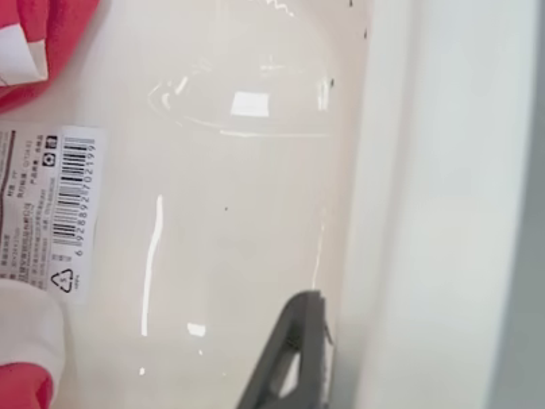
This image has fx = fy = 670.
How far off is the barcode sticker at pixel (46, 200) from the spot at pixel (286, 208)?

Roughly 7.3 cm.

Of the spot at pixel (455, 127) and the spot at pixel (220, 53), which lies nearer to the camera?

The spot at pixel (455, 127).

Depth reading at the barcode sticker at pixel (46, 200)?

Roughly 21.1 cm.

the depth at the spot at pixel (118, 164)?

Roughly 21.1 cm.

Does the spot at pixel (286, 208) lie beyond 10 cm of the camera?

Yes.

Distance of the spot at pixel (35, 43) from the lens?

Roughly 19.6 cm.

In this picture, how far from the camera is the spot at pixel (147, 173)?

Roughly 21.1 cm.

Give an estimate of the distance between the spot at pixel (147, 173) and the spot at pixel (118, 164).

Roughly 1.0 cm.

